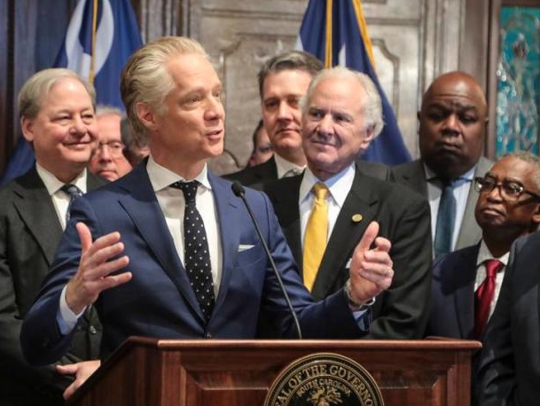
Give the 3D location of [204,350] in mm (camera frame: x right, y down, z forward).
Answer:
(-125, 280, 2317)

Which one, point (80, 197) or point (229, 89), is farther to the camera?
point (229, 89)

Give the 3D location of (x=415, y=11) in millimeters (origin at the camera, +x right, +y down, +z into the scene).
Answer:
(705, -924, 5983)

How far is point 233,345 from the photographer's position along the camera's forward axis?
2.33 m

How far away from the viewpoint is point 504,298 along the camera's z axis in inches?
139

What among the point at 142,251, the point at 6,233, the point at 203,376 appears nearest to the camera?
the point at 203,376

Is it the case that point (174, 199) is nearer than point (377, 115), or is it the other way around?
point (174, 199)

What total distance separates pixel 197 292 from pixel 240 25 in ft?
10.5

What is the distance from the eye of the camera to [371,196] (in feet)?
12.1

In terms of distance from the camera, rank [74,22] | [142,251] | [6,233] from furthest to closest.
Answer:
[74,22]
[6,233]
[142,251]

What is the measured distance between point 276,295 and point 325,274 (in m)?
0.61

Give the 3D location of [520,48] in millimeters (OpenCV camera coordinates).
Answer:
(1298, -798, 6397)

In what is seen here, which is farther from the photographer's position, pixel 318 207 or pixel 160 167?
pixel 318 207

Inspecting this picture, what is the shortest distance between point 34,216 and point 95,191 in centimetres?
78

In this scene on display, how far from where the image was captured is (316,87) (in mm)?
3854

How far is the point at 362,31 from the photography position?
5560 millimetres

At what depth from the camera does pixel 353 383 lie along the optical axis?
7.80 feet

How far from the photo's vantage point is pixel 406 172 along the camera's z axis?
178 inches

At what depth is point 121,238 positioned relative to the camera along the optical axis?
9.08ft

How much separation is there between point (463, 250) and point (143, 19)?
230 centimetres

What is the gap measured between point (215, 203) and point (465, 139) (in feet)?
5.82

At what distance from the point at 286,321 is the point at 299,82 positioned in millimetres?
1558

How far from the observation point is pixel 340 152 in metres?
3.74
